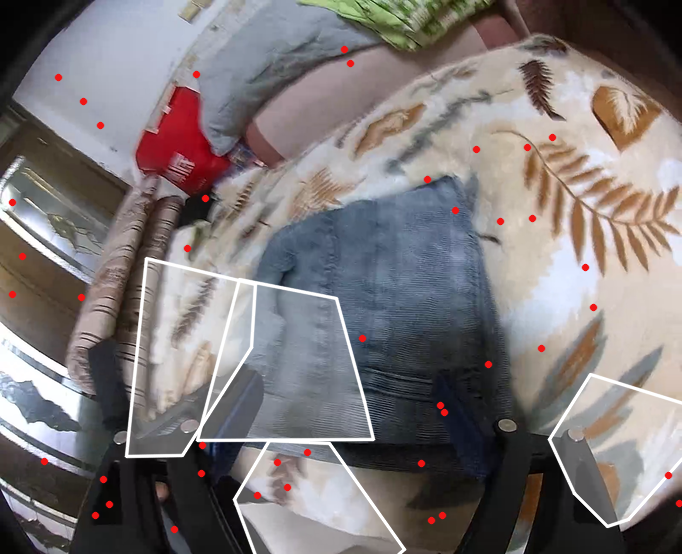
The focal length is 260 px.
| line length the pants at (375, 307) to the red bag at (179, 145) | 83.5 cm |
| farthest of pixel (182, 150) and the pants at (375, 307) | pixel (182, 150) |
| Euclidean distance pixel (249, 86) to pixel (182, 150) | 30.1 cm |
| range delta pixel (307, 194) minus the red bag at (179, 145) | -17.8 cm |
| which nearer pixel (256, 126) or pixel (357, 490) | pixel (357, 490) |
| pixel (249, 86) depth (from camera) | 47.7 cm |
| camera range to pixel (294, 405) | 15.9 cm |
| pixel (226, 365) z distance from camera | 31.9 cm |
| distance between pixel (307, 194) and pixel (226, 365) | 29.4 cm |
